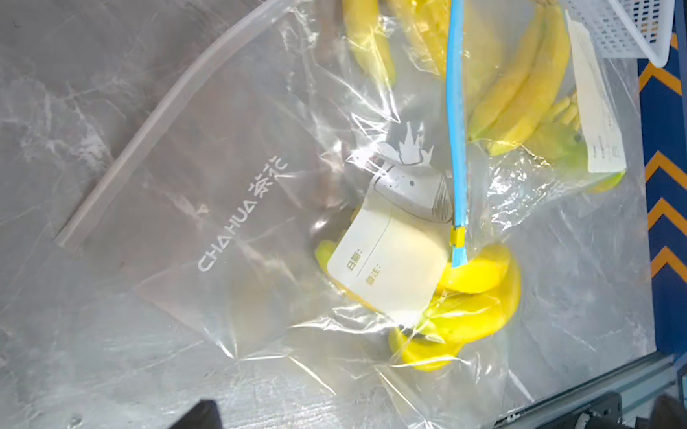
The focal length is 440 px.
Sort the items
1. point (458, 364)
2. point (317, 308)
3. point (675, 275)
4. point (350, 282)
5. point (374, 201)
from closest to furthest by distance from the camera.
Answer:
1. point (350, 282)
2. point (374, 201)
3. point (458, 364)
4. point (317, 308)
5. point (675, 275)

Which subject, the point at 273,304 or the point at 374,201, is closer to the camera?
the point at 374,201

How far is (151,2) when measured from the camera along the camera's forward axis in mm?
309

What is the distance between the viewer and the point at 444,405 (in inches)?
13.10

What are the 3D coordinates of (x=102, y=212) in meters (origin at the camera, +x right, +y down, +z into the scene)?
(-0.134, -0.003, 0.291)

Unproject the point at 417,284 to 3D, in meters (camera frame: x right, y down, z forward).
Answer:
(0.051, 0.043, 0.293)

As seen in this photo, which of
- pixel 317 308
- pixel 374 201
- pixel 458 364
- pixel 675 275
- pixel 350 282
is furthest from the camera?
pixel 675 275

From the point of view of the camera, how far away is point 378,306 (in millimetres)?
286

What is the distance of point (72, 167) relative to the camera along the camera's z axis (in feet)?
0.95

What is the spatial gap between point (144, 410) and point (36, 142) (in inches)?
6.22

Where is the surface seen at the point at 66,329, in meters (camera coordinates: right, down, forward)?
(-0.147, 0.058, 0.289)

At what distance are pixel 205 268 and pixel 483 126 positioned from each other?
247mm

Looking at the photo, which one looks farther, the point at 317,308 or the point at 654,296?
the point at 654,296

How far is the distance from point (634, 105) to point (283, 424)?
697mm

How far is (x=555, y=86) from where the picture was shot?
34.4 centimetres

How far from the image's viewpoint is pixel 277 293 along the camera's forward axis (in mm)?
345

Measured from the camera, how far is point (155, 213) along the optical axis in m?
0.31

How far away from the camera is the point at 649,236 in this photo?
2.364 ft

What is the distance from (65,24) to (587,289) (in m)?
0.59

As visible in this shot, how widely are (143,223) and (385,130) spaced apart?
0.17 m

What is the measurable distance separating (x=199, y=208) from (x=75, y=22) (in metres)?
0.12

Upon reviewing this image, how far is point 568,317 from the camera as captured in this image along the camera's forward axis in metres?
0.53

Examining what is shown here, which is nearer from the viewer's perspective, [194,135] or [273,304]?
[194,135]
